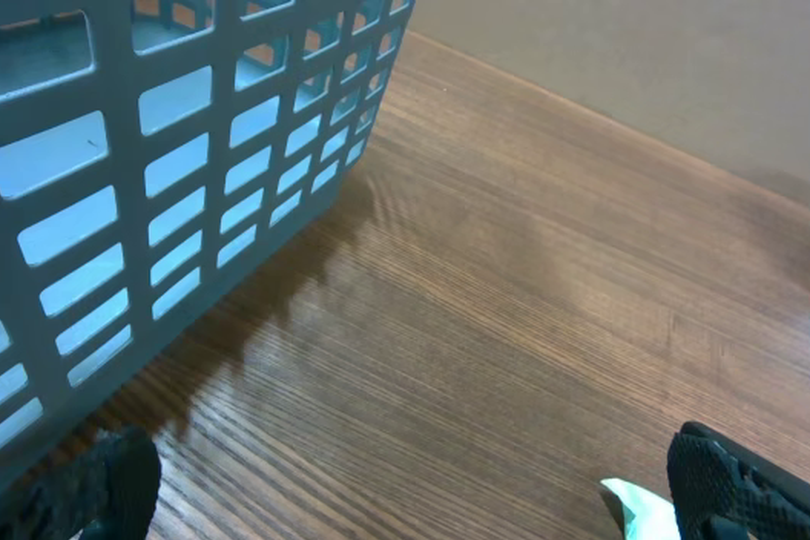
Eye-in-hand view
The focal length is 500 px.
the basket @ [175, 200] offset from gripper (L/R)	Left by 3.0 in
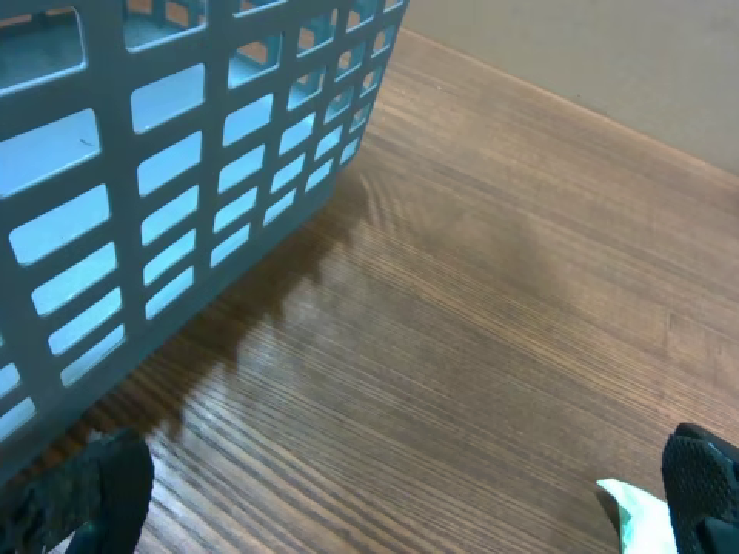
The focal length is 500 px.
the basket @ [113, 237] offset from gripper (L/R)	Left by 3.5 in
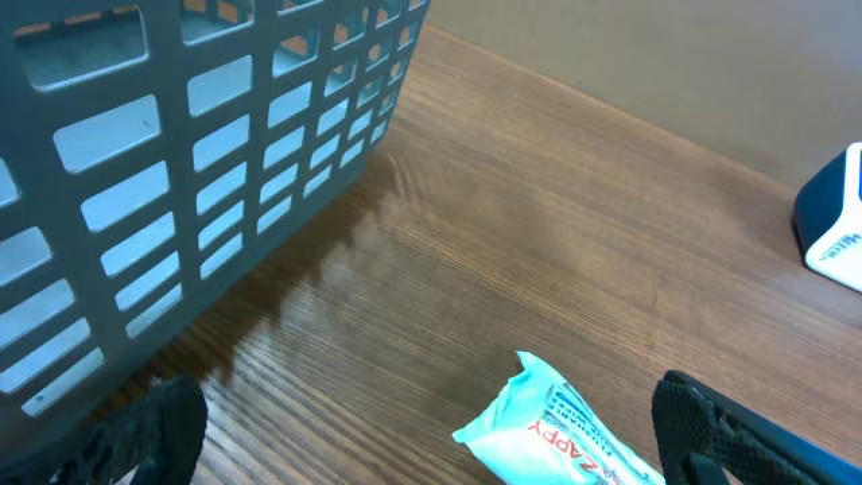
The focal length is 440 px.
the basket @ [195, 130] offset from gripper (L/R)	Left by 2.9 in
